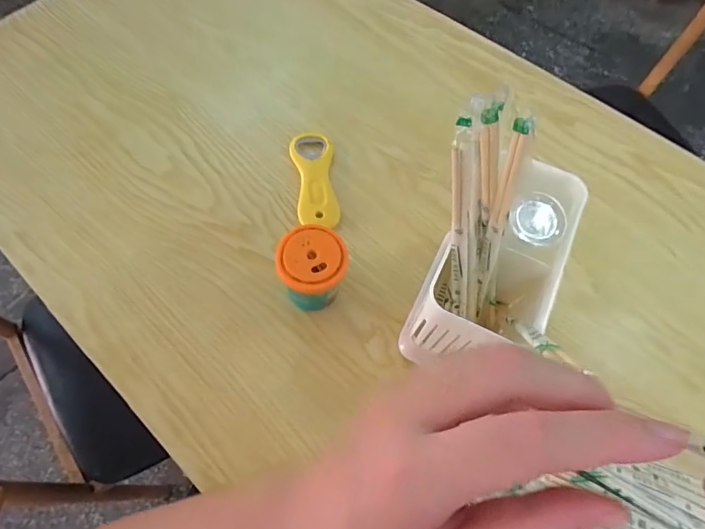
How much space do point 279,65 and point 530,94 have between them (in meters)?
0.308

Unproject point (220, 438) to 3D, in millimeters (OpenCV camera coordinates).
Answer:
(-108, 141, 360)

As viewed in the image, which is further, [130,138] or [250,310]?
[130,138]

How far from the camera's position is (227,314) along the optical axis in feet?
1.372

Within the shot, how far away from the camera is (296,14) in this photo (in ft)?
2.000

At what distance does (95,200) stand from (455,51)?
0.469 meters

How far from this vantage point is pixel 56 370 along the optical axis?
66.0 cm

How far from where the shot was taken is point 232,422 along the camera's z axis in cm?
36.6

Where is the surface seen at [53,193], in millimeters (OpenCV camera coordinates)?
(-326, -77, 464)

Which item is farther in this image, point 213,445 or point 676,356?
point 676,356

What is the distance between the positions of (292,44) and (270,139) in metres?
0.168

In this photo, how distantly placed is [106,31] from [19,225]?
0.294m

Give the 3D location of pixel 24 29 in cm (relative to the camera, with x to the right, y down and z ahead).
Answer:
(-45.2, -32.3, 58.5)

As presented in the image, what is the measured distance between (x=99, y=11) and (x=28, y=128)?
20.7 cm

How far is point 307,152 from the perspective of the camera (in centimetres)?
49.8

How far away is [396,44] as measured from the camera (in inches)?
23.47

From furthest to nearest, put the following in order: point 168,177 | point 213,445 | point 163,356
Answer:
1. point 168,177
2. point 163,356
3. point 213,445

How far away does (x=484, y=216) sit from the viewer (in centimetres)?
32.2

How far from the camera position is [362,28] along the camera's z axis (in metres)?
0.607

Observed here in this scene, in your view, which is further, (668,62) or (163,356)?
(668,62)

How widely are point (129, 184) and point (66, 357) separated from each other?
343 millimetres

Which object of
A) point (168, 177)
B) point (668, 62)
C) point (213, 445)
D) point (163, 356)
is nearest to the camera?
point (213, 445)

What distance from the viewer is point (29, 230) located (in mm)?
443
